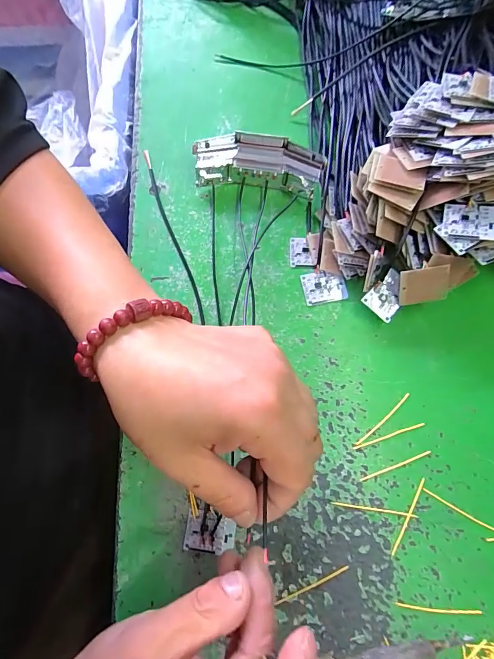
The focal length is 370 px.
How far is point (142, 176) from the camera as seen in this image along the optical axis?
0.31 m

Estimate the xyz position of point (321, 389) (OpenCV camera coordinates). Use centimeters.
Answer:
(5.2, 4.4, 26.8)

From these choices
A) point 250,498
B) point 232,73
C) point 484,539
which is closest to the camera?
point 250,498

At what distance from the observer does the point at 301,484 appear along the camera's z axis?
163 millimetres

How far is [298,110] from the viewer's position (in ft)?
1.08

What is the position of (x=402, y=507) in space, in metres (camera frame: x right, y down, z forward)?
(0.103, 0.119, 0.249)

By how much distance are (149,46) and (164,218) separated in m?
0.18

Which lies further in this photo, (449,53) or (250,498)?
(449,53)

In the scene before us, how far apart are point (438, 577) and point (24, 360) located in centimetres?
34.7

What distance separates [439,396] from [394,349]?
0.04 meters

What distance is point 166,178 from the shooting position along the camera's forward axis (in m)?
0.31

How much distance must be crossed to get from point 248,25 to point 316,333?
30.4 centimetres

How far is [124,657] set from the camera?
5.72 inches

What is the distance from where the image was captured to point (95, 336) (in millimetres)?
166

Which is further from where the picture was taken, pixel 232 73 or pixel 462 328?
pixel 232 73

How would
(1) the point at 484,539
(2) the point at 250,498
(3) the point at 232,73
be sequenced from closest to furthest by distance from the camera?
1. (2) the point at 250,498
2. (1) the point at 484,539
3. (3) the point at 232,73

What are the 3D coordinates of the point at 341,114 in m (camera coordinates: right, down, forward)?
(0.077, -0.176, 0.320)

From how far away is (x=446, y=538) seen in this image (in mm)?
246

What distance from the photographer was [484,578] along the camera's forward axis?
24.0 cm

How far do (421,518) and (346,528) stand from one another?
0.164 ft

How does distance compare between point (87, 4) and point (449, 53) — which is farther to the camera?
point (87, 4)

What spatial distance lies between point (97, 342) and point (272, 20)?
367mm

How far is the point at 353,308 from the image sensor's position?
0.938ft
